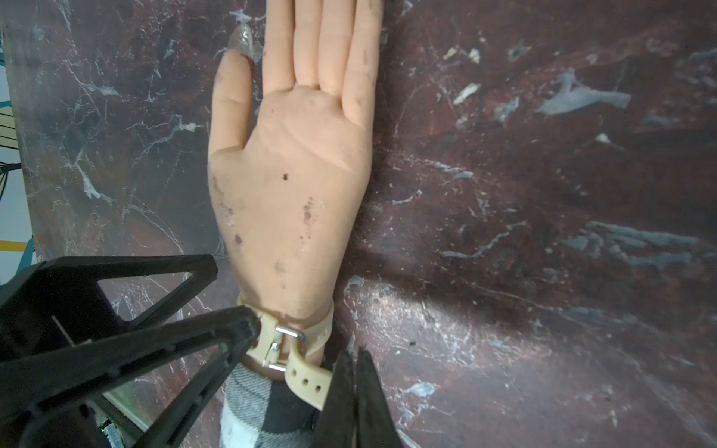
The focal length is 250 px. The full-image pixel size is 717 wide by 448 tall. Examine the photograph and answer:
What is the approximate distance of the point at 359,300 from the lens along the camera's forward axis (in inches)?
5.77

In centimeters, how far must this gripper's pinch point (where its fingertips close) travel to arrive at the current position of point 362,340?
5.7

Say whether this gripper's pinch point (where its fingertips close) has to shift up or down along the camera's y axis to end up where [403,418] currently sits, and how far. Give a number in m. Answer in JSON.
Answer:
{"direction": "down", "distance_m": 0.055}

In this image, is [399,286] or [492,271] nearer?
[492,271]

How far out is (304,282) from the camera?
11.3 centimetres

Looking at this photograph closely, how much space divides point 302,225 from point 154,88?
7.91 inches

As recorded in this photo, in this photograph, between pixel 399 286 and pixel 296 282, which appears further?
pixel 399 286

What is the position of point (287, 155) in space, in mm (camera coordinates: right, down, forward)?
(-30, -28, 116)

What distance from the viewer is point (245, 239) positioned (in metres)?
0.120

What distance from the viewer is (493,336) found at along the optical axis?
11.7cm

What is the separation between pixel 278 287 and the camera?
0.115m

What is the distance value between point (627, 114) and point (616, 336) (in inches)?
3.06

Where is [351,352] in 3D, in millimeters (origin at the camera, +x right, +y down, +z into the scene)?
(0, 75, 153)

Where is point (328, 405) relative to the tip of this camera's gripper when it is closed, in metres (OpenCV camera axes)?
(-0.007, -0.004, -0.027)

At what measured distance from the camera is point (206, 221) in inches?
7.86

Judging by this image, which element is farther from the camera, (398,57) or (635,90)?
(398,57)

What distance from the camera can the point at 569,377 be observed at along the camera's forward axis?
106 millimetres

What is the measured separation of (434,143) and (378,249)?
57 millimetres

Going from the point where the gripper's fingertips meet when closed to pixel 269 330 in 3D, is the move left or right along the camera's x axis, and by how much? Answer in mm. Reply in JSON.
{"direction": "left", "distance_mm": 39}

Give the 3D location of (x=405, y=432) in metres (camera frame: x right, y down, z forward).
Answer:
(0.031, 0.113, 0.144)

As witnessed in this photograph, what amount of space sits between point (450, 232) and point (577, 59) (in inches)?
2.99

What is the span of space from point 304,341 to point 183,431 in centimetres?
5.2

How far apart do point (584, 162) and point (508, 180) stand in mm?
25

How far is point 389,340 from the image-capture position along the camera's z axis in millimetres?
141

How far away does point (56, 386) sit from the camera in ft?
0.221
